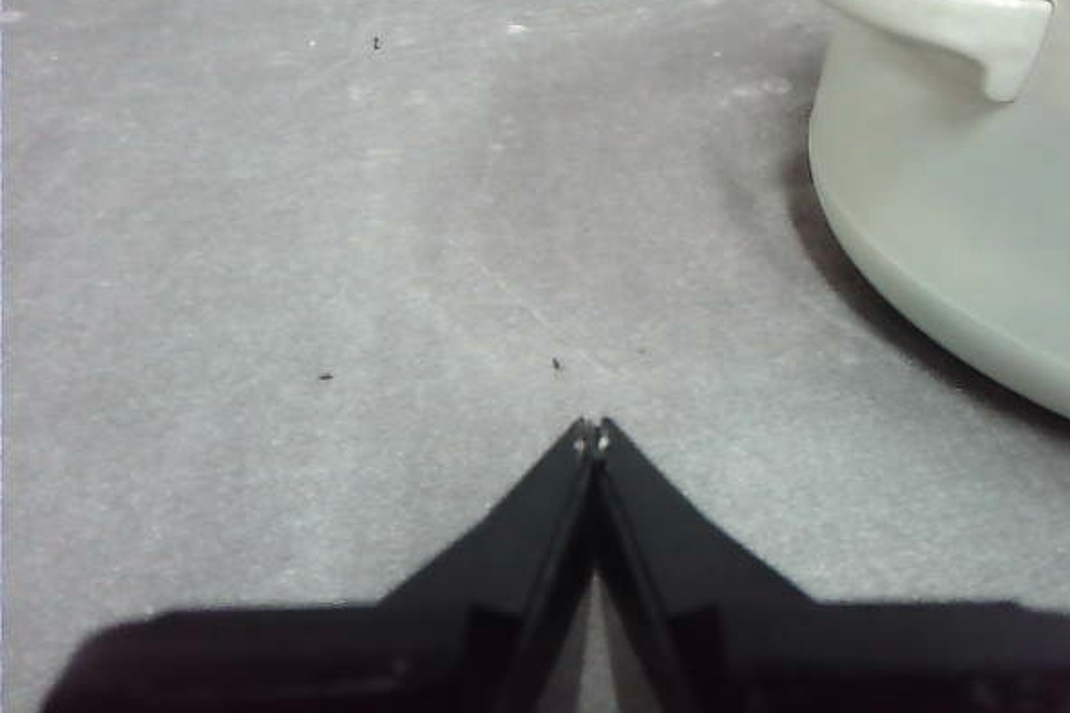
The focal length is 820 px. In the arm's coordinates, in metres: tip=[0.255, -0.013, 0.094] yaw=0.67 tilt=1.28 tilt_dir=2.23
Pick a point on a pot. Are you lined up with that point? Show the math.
Pot: pixel (984, 129)
Where the gripper would land if it went straight down: (590, 704)
Error right in the image ≈ 0.098 m
Error up in the image ≈ 0.097 m
Image right, in the arm's axes = (cos(yaw), sin(yaw)) = (cos(0.67), sin(0.67)) = (0.784, 0.621)
Image up, in the arm's axes = (-sin(yaw), cos(yaw)) = (-0.621, 0.784)
Move = error right × image right + error up × image up = 0.098 × (0.784, 0.621) + 0.097 × (-0.621, 0.784) = (0.017, 0.137) m
New position = tip + move = (0.255, -0.013) + (0.017, 0.137) = (0.272, 0.124) m
Length of the move = √(0.017² + 0.137²) = 0.138 m
Lined up (within 0.02 m)? 0.138 ≥ 0.02, so no
